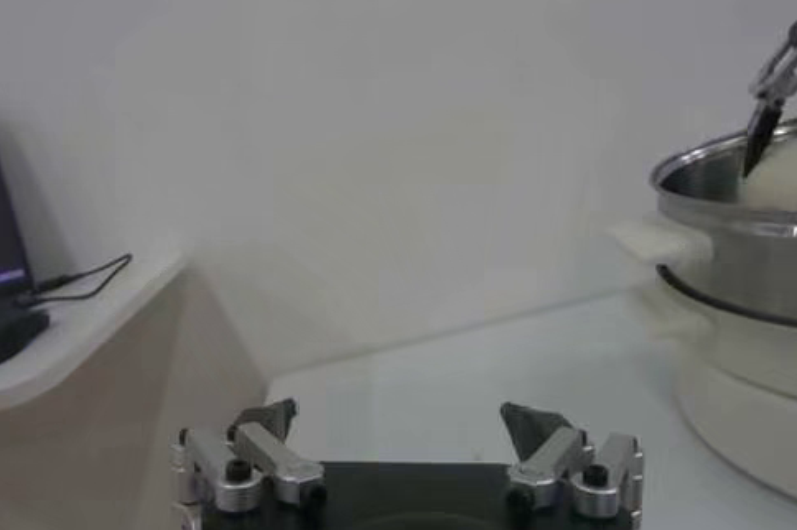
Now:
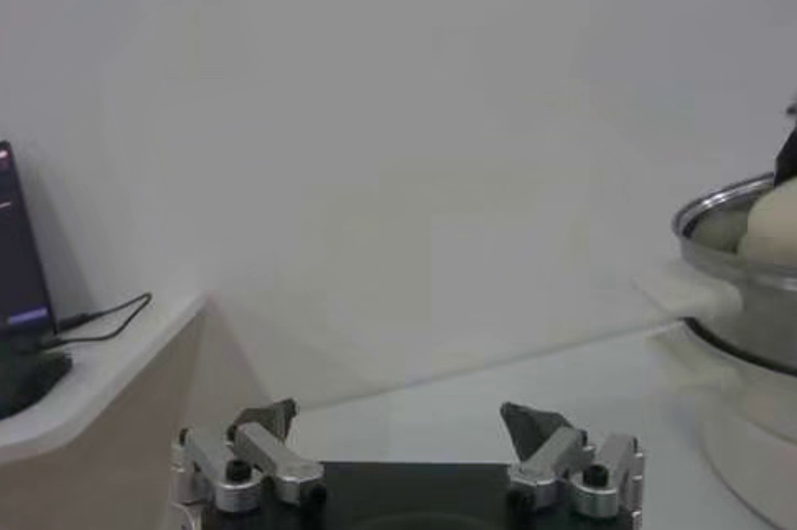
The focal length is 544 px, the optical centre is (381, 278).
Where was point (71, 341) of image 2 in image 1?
[49, 300]
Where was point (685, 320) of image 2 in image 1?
[657, 268]
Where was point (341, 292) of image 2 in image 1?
[323, 253]
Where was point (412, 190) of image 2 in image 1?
[394, 149]
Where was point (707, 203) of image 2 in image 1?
[685, 158]
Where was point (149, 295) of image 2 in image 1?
[129, 256]
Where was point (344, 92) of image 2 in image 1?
[325, 48]
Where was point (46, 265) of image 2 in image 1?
[23, 226]
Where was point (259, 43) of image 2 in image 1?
out of view
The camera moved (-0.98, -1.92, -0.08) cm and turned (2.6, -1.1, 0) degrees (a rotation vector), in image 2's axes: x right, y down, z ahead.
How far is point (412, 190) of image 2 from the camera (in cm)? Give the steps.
In image 1: (394, 149)
Lens distortion: small
Without the rotation = (394, 149) rotated by (-2.6, 1.1, 0) degrees = (404, 175)
Parallax in y = 175 - 190 = -15 px
Pixels from centre = 175 - 278 = -103 px
Depth = (focal length * move down - pixels from centre * move ahead) / parallax = (544 * (-1.92) - (-103) * (-0.08)) / (-15) = (-1044.48 - 8.24) / (-15) = -1052.72 / (-15) = 70.2 cm
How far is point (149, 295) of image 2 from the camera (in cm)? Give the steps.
In image 1: (129, 256)
Lens distortion: small
Without the rotation = (129, 256) rotated by (-2.6, 1.1, 0) degrees = (142, 281)
Parallax in y = 281 - 295 = -14 px
Pixels from centre = 281 - 278 = 3 px
Depth = (focal length * move down - pixels from centre * move ahead) / parallax = (544 * (-1.92) - 3 * (-0.08)) / (-14) = (-1044.48 - (-0.24)) / (-14) = -1044.24 / (-14) = 74.6 cm
